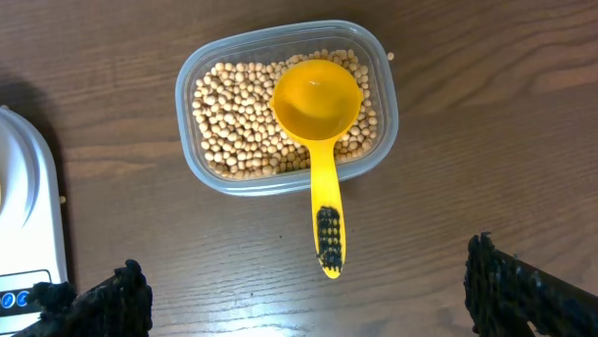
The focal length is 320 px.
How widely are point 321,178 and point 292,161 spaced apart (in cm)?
3.8

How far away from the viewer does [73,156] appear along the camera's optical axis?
0.307 metres

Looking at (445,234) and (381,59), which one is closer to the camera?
(381,59)

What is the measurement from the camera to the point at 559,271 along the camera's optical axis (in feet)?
0.978

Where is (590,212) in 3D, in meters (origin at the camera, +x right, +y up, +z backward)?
(0.275, -0.041, -0.300)

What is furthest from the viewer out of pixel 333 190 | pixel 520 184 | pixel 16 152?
pixel 520 184

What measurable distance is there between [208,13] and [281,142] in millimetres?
163

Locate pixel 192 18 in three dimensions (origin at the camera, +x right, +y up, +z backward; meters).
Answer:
(-0.106, 0.149, -0.311)

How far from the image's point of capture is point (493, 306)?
0.240ft

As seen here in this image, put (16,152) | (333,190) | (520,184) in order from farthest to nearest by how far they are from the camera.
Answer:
(520,184) > (16,152) > (333,190)

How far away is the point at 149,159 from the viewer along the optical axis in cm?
30.7

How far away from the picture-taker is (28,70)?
0.311m

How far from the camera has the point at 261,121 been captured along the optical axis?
258 mm

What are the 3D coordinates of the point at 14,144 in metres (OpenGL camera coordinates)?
(-0.249, 0.021, -0.271)

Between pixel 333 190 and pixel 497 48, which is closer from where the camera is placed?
pixel 333 190

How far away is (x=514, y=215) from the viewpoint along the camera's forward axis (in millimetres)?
300

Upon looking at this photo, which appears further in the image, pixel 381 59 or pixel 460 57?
pixel 460 57

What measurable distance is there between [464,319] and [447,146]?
0.538 feet

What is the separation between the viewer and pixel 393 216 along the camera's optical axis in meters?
0.302

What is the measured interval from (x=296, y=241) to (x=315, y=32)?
18.4 cm

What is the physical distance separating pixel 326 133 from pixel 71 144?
255mm

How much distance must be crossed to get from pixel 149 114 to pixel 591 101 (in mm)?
426

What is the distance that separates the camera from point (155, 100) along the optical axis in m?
0.309
